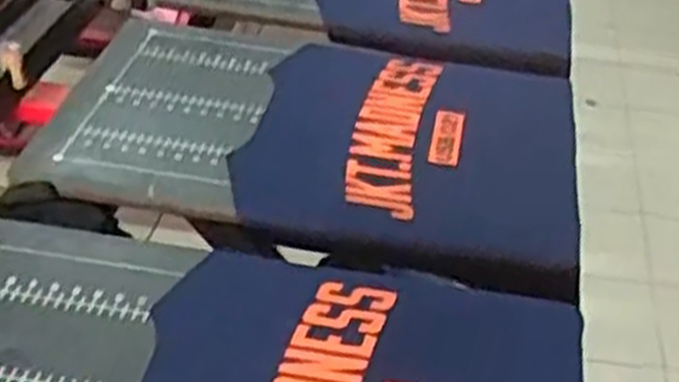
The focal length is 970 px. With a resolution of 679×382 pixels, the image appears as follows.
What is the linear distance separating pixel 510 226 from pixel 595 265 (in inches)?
65.34

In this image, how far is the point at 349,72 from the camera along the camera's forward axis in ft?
4.398

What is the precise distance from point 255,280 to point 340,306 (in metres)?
0.088

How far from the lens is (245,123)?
1.195m

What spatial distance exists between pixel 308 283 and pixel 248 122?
0.313 meters

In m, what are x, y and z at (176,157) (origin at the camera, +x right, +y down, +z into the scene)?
(-0.184, -0.036, 1.125)

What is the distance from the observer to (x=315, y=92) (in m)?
1.282

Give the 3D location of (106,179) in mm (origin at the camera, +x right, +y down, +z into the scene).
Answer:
(-251, -11, 1066)

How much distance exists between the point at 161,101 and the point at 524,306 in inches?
21.48

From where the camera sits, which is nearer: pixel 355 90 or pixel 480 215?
pixel 480 215

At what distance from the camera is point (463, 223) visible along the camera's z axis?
104.8cm

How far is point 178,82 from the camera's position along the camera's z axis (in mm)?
1264

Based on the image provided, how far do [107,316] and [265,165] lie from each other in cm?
30.1

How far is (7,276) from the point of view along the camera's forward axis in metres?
0.921

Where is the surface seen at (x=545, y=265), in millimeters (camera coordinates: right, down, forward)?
(216, 78, 1007)

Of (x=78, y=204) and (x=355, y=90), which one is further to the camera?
(x=355, y=90)

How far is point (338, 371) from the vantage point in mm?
831

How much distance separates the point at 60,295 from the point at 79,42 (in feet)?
2.410

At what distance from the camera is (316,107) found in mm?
1238

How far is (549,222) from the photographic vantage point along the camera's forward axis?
1.050 metres
